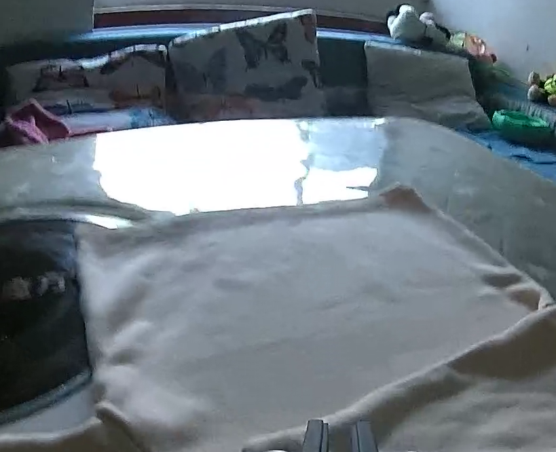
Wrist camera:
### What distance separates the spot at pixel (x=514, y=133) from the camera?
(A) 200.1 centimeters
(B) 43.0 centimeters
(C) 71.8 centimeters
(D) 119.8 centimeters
A

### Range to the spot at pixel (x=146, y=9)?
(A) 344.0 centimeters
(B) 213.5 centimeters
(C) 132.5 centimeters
B

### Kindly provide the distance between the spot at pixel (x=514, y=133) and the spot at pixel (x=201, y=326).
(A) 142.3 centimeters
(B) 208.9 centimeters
B

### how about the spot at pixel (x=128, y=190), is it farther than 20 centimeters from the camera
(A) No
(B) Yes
B

